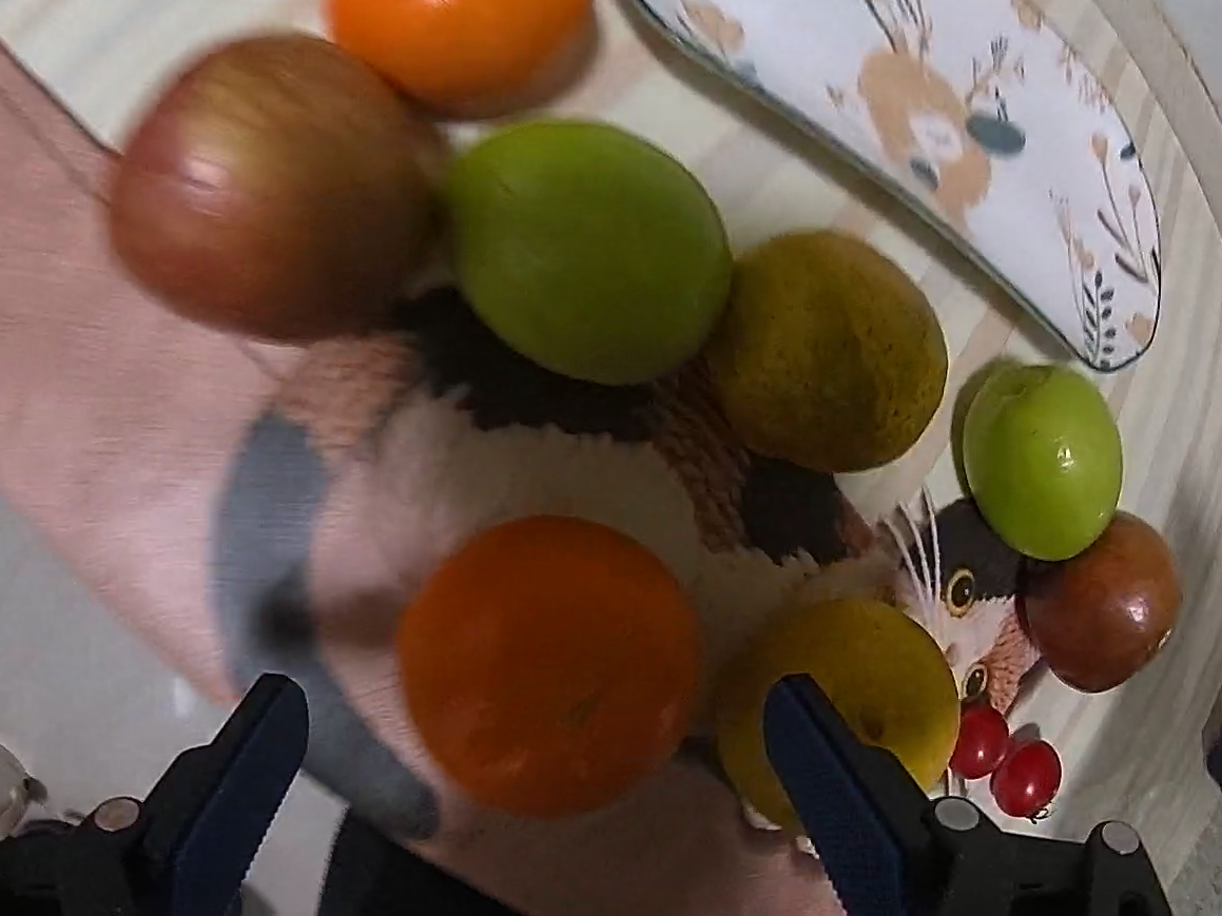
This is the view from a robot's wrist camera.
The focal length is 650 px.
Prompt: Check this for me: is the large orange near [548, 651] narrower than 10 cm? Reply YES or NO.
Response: YES

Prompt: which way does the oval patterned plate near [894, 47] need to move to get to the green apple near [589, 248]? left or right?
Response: left

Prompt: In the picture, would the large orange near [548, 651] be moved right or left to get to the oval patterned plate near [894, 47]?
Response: right

